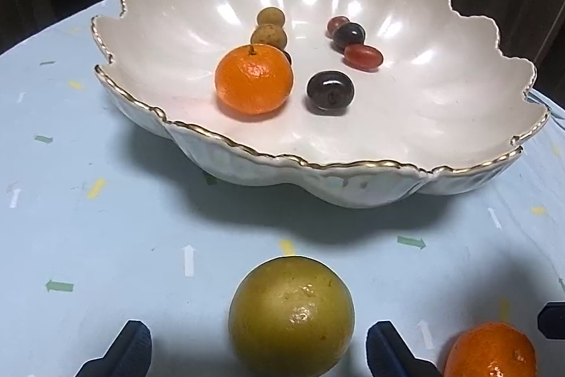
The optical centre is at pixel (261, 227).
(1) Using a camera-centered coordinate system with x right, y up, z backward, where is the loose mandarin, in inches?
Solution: (3.6, -1.9, -4.3)
